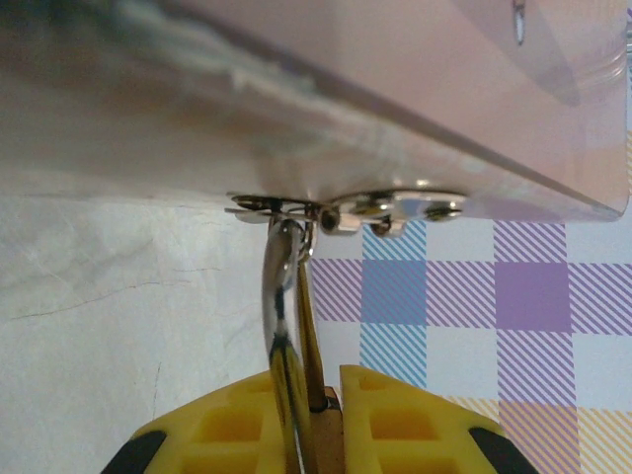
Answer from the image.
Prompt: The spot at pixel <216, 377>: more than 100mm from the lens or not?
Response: Yes.

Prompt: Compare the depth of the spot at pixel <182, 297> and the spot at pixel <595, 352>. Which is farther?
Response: The spot at pixel <595, 352>.

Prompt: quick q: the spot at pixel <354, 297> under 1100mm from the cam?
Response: Yes.

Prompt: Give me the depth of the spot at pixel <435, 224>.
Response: ~541mm.

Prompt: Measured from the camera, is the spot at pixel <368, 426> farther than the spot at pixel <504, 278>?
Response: No.

